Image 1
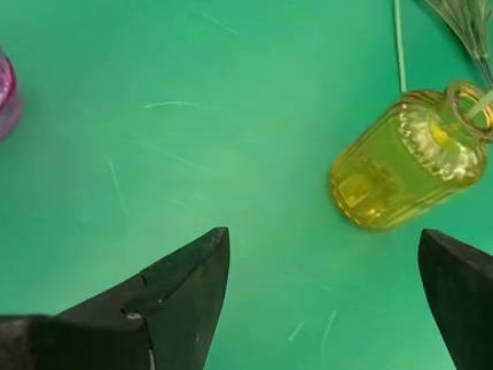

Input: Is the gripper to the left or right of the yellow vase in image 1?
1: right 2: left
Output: 2
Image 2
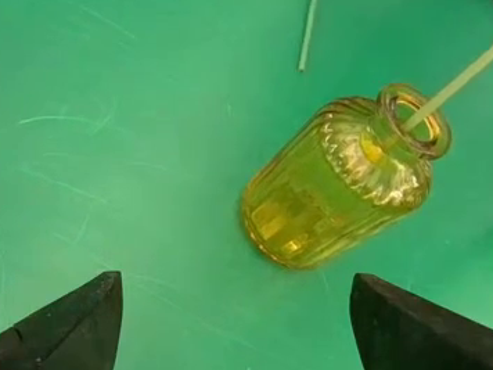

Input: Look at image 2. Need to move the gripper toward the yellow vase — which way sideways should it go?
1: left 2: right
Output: 2
